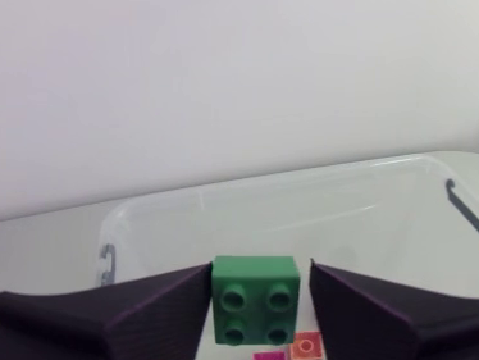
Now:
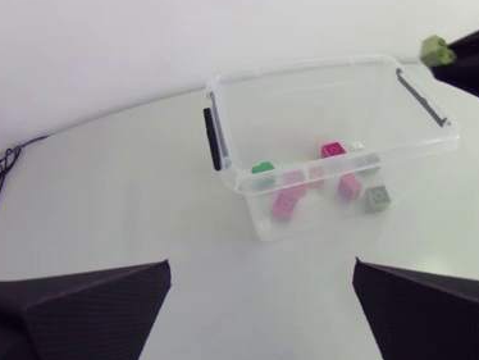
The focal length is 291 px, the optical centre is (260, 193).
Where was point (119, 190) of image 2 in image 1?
hidden
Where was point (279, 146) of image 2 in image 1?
hidden
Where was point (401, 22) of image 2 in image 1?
[419, 95]
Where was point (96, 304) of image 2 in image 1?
on the gripper
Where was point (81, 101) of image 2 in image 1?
[13, 192]
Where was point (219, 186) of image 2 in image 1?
hidden
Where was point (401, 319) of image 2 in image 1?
on the gripper
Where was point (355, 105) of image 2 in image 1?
[371, 240]
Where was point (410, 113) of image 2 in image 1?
[466, 258]
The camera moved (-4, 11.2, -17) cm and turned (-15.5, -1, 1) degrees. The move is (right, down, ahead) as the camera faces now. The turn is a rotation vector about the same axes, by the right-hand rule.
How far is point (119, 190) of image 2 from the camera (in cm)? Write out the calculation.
In image 1: hidden, so can't triangulate
Depth by eye ≈ 47.6 cm
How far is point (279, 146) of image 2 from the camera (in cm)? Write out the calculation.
In image 1: hidden, so can't triangulate
Depth by eye ≈ 47.1 cm
